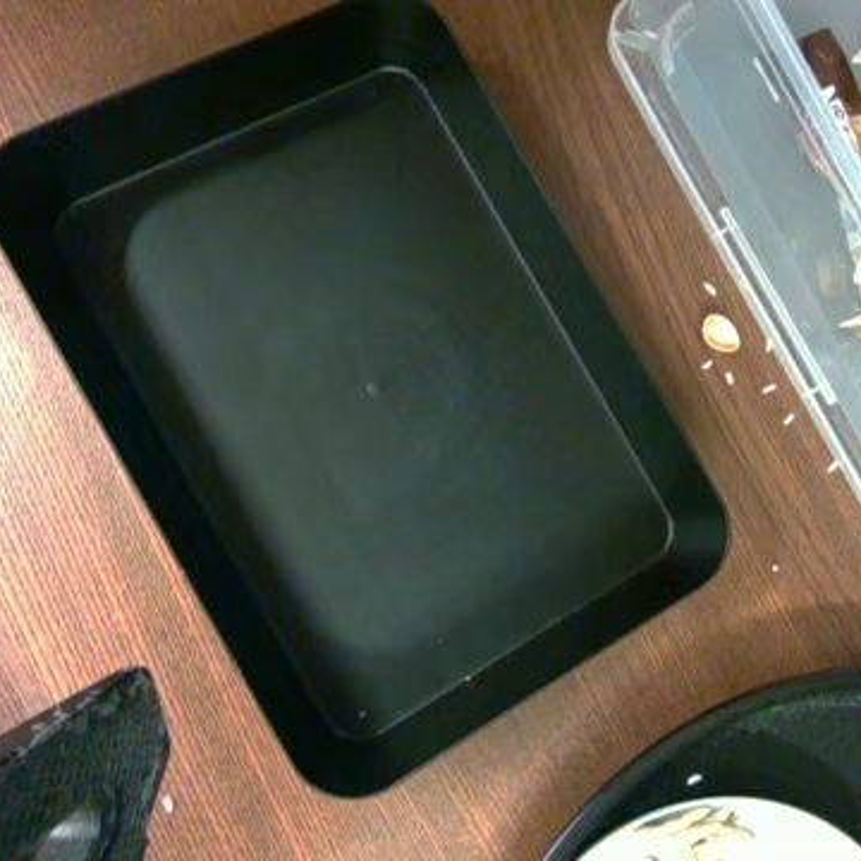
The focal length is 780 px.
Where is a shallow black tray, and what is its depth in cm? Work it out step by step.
Location: (383, 414)
Edges: (182, 70), (537, 685)
Size in pixels = sqrt((537 - 182)**2 + (685 - 70)**2) = 710 px
True size ~ 28.0 cm
Distance = focal length * true size / size in pixels = 780 * 28.0 / 710 = 30.8 cm
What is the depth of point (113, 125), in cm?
30.0
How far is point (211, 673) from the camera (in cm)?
30.6
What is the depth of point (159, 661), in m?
0.303
